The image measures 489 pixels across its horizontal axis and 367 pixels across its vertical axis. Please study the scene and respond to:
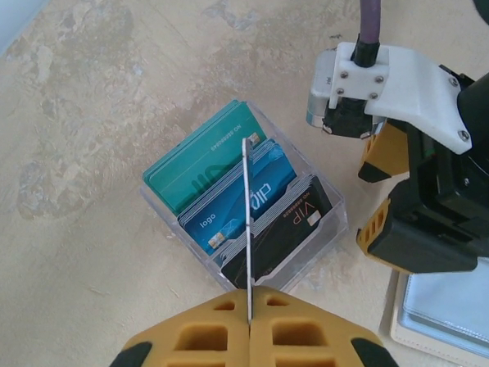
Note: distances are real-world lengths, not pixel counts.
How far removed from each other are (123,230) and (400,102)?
23.2cm

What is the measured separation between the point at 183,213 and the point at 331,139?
0.155m

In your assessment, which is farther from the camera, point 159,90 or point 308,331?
point 159,90

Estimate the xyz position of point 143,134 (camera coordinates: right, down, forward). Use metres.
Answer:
(-0.097, -0.047, 0.305)

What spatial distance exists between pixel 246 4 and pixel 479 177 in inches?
12.00

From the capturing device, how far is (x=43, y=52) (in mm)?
351

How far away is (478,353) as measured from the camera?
21.9cm

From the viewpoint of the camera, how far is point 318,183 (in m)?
0.222

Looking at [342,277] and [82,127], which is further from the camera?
[82,127]

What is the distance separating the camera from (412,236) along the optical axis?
16.4 cm

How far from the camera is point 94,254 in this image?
26.9cm

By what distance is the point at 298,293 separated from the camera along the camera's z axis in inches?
9.72

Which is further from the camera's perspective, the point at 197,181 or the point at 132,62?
the point at 132,62

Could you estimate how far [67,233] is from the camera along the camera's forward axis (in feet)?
0.911

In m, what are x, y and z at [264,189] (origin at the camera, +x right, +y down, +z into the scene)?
(0.014, 0.004, 0.229)

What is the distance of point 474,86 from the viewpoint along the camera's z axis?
0.149 m

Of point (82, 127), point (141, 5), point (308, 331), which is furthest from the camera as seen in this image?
point (141, 5)

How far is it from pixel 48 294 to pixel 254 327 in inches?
10.27

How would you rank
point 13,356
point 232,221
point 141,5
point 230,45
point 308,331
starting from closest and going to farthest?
point 308,331, point 232,221, point 13,356, point 230,45, point 141,5

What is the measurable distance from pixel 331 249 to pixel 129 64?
274 mm

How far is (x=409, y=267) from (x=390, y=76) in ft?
0.384

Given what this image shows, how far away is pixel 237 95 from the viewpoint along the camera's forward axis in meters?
0.313

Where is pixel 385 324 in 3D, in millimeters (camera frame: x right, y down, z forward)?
(105, 106, 236)
